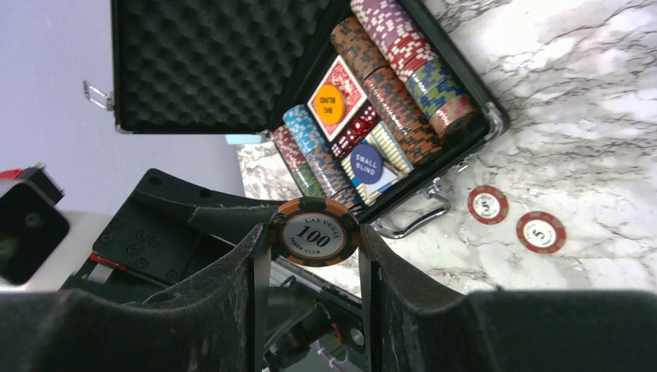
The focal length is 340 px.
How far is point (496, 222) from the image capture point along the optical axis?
1.080 feet

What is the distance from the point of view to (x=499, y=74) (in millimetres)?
293

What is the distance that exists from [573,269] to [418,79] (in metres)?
0.215

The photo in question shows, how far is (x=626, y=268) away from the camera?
26.3cm

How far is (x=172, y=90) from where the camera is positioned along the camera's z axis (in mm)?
402

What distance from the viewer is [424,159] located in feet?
1.067

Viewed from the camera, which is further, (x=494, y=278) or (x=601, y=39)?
(x=494, y=278)

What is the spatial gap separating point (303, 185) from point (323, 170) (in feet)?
0.184

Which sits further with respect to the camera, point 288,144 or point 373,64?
point 288,144

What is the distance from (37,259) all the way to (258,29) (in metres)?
0.293

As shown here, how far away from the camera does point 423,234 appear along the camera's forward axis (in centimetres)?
40.5

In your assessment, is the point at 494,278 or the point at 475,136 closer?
the point at 475,136

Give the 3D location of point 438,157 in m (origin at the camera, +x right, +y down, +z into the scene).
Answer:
(0.104, -0.029, 0.321)

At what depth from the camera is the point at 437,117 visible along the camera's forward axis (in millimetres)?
297

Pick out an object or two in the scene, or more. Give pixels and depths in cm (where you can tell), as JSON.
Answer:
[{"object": "silver handle", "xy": [417, 221], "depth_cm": 39.3}, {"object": "open briefcase", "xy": [217, 70], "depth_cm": 39.9}, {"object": "red deck", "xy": [350, 76]}, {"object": "marble table", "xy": [589, 116], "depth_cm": 25.4}]

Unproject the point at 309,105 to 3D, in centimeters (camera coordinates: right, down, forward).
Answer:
(-2.8, -11.3, 45.7)

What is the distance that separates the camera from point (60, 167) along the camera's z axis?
55.6cm

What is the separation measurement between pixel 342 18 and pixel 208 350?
0.363 metres
